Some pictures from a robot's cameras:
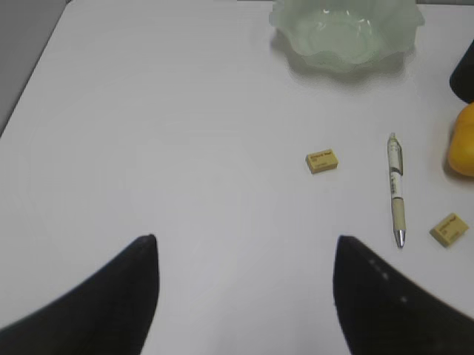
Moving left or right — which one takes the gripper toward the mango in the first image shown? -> Right
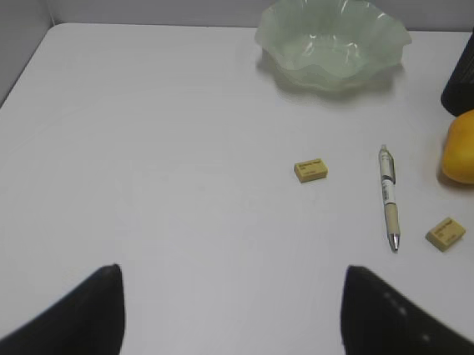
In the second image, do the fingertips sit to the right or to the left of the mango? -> Left
